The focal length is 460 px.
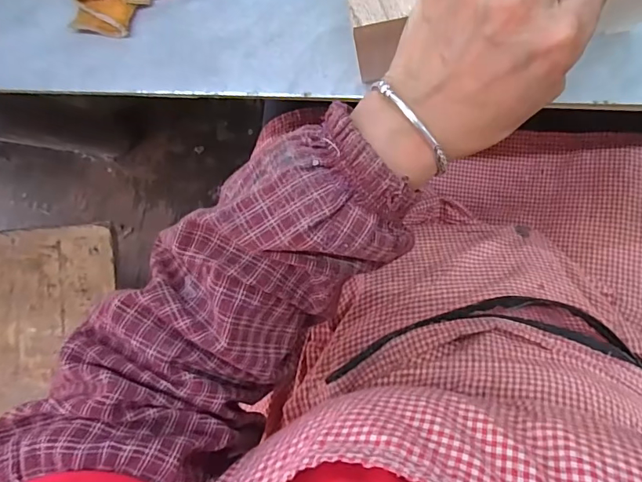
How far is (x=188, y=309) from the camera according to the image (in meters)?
0.238

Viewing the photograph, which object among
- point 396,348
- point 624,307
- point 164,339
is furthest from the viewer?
point 624,307

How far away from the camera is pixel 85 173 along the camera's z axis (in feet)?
3.478

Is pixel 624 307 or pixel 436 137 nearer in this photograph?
pixel 436 137

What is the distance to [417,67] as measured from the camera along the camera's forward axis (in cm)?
20.6

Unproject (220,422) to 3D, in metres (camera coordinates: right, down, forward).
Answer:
(-0.047, 0.085, 0.242)

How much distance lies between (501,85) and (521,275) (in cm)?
22.9

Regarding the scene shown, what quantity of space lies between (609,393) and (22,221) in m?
1.254

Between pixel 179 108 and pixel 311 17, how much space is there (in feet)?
2.549

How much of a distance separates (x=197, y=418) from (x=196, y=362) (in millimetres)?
26

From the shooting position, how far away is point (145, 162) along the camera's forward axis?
1075 mm

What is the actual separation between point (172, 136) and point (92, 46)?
2.429 ft

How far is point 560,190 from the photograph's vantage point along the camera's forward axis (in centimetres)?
44.6

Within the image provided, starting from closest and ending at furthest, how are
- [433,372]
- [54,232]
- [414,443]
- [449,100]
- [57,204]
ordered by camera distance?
1. [414,443]
2. [449,100]
3. [433,372]
4. [54,232]
5. [57,204]

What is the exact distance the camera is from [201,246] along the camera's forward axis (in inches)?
9.22

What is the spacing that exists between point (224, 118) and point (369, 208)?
0.907 m

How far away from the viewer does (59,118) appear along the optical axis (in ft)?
2.981

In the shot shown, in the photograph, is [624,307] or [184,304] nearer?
[184,304]

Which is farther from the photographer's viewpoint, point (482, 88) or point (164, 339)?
point (164, 339)

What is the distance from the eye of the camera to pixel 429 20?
0.196 metres

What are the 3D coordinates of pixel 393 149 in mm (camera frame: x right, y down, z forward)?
(35, -43, 211)

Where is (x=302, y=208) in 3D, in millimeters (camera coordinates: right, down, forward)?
(-7, -15, 206)

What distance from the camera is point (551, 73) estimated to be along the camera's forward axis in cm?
17.8
